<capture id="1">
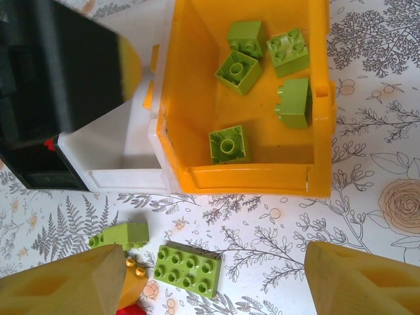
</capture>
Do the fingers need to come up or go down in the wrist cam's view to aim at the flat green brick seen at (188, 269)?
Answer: Down.
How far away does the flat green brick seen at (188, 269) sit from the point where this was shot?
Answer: 0.227 m.
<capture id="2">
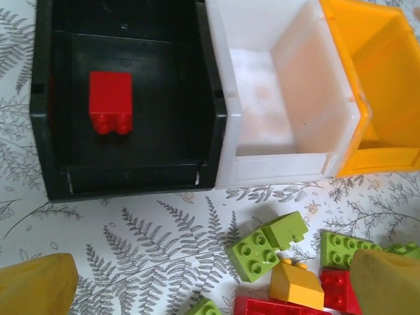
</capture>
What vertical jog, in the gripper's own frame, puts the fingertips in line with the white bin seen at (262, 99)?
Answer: Up by 0.002 m.
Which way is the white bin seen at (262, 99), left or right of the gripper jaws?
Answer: Right.
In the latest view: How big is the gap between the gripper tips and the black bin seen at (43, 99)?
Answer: 0.135 m.
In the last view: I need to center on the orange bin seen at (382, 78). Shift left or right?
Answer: Right.
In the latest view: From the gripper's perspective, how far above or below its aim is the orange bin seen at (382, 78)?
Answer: Up by 0.020 m.
